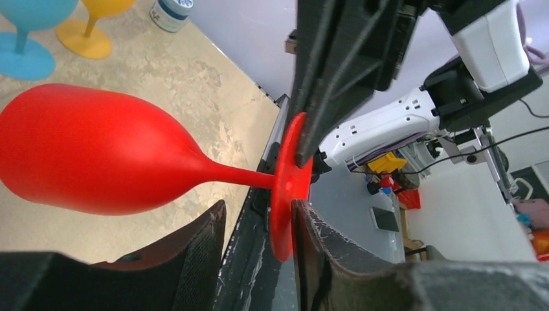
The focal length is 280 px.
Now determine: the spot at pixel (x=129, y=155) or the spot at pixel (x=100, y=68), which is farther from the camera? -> The spot at pixel (x=100, y=68).
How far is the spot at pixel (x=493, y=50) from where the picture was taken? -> Roughly 0.304 m.
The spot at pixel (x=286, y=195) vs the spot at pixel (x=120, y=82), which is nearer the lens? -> The spot at pixel (x=286, y=195).
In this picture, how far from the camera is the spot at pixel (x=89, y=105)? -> Roughly 0.137 m.
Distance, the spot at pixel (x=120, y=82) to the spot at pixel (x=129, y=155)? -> Roughly 0.392 m.
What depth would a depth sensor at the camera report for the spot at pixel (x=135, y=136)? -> Roughly 0.136 m.
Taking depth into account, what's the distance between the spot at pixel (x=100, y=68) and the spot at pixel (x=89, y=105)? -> Roughly 0.378 m.
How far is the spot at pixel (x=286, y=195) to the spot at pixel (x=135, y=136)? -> Roughly 0.080 m.
